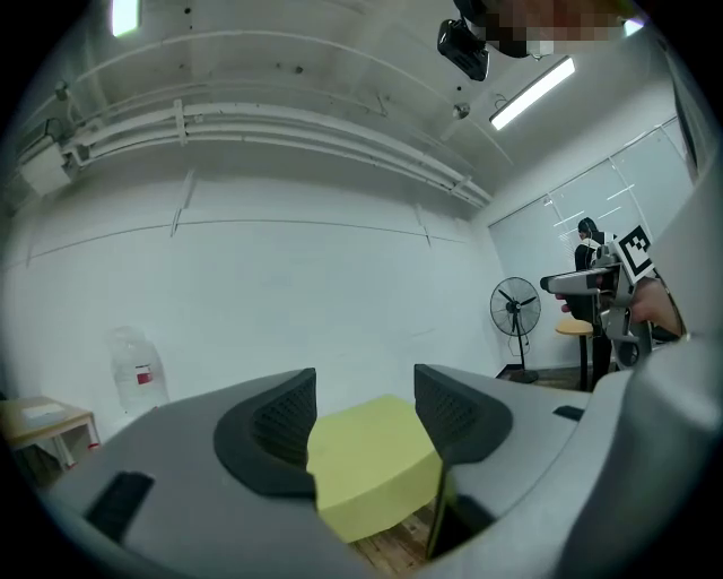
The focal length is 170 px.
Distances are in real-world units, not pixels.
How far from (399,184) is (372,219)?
0.922 metres

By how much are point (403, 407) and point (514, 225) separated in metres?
2.988

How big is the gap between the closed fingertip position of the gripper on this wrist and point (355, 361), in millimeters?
1187

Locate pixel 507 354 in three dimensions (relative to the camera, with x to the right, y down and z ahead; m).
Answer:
(2.271, 1.065, 2.106)

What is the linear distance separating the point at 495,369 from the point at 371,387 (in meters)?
2.101

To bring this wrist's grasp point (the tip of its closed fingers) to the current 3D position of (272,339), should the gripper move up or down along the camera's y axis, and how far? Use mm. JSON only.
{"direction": "down", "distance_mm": 285}

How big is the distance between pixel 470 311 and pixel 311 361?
1994 mm

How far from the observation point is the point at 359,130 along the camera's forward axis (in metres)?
1.104

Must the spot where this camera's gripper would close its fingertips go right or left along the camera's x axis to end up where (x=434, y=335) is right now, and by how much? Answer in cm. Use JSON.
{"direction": "right", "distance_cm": 70.1}

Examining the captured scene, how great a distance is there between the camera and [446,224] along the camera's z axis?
2.340 metres

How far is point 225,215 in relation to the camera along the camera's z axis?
3.374ft

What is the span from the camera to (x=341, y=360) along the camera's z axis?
1147mm

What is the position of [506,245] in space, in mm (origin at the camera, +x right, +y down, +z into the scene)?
(2309, -664, 2236)

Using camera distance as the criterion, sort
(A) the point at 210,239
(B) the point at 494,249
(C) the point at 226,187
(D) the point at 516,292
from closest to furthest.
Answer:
(A) the point at 210,239
(C) the point at 226,187
(D) the point at 516,292
(B) the point at 494,249

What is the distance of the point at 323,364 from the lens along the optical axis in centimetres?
108.5

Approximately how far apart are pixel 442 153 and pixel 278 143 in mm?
2264

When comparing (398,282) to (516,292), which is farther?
(516,292)

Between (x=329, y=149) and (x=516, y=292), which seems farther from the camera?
(x=516, y=292)

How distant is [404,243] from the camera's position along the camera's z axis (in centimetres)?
177.0

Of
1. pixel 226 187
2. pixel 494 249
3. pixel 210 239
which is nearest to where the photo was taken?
pixel 210 239

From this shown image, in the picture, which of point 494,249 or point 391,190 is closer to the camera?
point 391,190

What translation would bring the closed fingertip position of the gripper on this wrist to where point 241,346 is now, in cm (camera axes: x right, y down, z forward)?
(-76.4, 31.5, 78.0)

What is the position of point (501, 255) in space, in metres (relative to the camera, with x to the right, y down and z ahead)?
(2.260, -0.528, 2.334)

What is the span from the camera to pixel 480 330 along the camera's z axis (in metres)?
2.016

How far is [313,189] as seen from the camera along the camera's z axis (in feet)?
4.759

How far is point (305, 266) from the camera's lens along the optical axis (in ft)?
4.007

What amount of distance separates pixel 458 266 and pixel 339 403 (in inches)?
83.83
